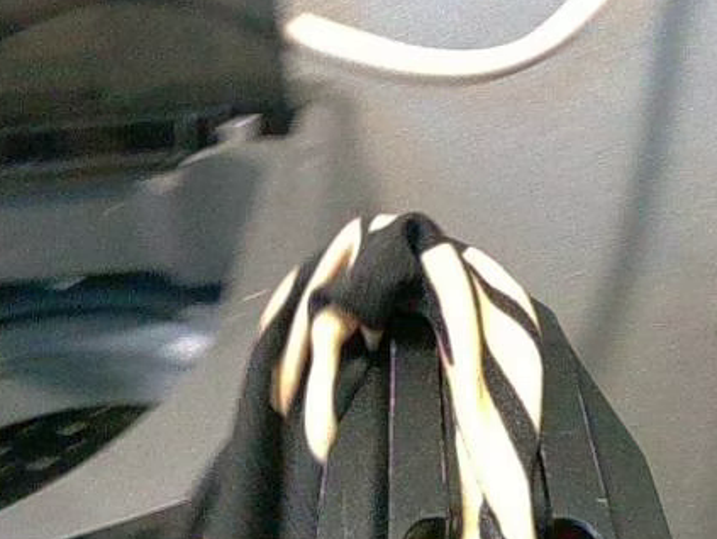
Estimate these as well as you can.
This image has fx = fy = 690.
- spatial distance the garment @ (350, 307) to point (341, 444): 16 millimetres
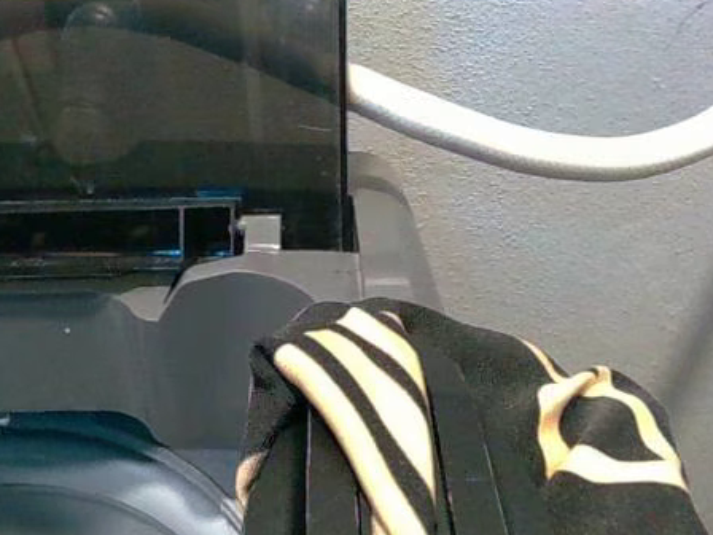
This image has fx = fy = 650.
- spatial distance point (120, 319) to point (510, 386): 181 millimetres
